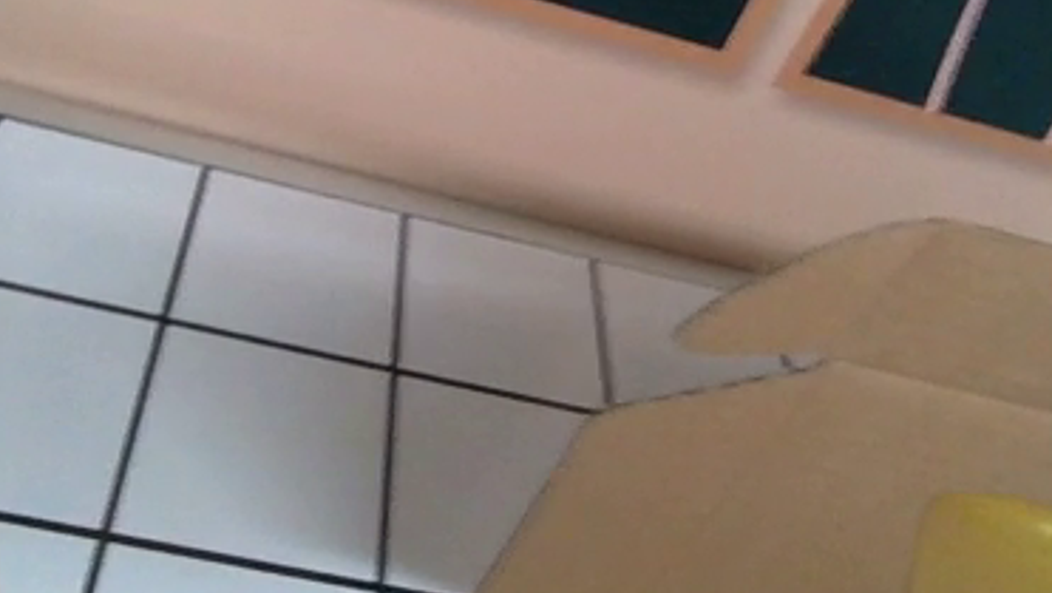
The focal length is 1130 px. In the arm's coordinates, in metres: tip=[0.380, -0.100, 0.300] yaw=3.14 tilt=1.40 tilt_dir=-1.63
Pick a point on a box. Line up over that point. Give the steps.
Box: at (863, 512)
Where the gripper would land: below the image
Error right in the image ~ 0.147 m
Error up in the image ~ 0.112 m
Image right, in the arm's axes = (cos(yaw), sin(yaw)) = (cos(3.14), sin(3.14)) = (-1.000, 0.002)
Image up, in the arm's axes = (-sin(yaw), cos(yaw)) = (-0.002, -1.000)
Move = error right * image right + error up * image up = 0.147 * (-1.000, 0.002) + 0.112 * (-0.002, -1.000) = (-0.147, -0.112) m
Goal = tip + move = (0.380, -0.100) + (-0.147, -0.112) = (0.233, -0.212) m
Length of the move = sqrt((-0.147)**2 + (-0.112)**2) = 0.185 m
Lined up before moving (within 0.02 m)? 0.185 >= 0.02, so no
